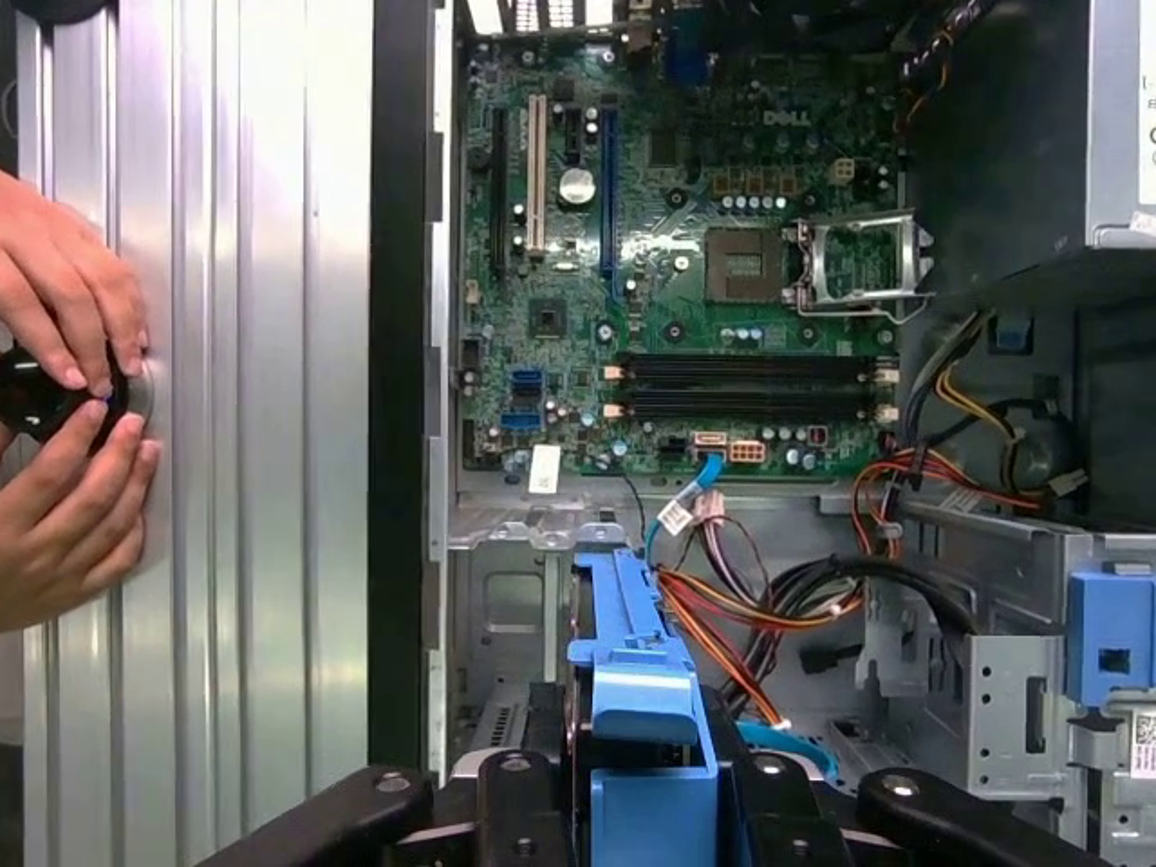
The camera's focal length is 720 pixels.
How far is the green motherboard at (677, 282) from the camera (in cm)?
40.5
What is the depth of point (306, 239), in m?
0.422
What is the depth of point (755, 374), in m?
0.399
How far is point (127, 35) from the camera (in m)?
0.421
